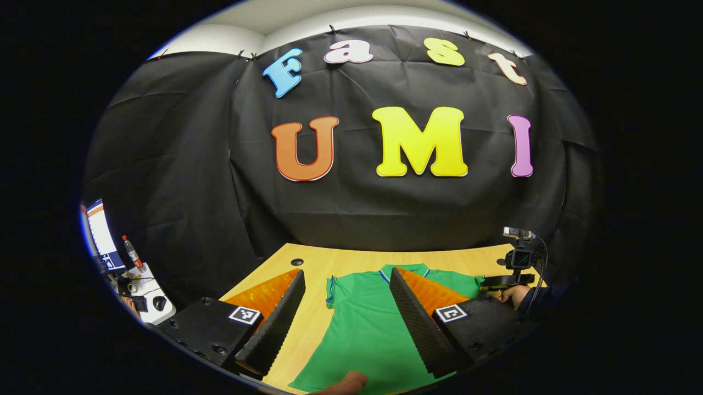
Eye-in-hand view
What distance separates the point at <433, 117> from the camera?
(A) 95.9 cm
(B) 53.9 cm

B

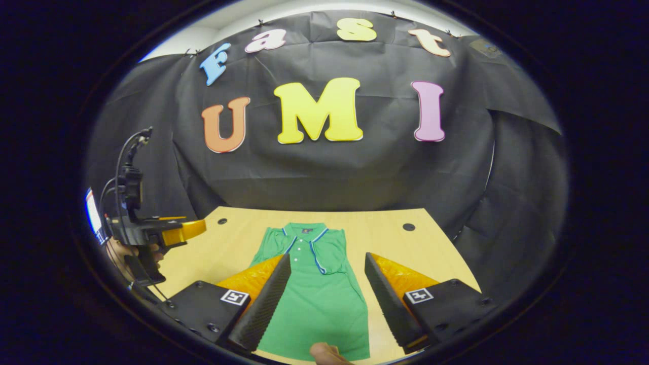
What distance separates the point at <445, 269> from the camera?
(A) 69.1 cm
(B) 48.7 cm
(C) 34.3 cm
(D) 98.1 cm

C

